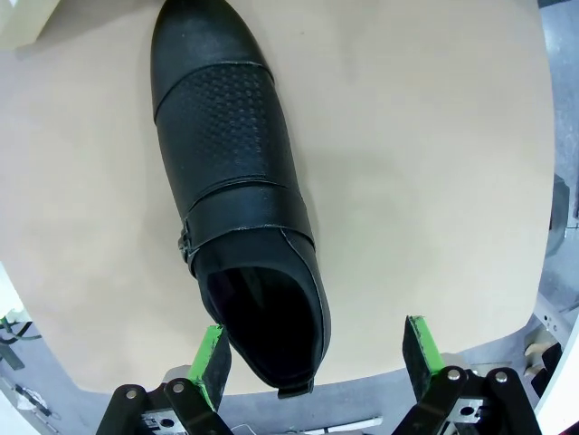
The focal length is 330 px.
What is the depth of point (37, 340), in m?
1.51
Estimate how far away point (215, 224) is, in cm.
15.6
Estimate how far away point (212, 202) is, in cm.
16.0
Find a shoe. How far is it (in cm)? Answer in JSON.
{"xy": [246, 242], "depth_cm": 15.1}
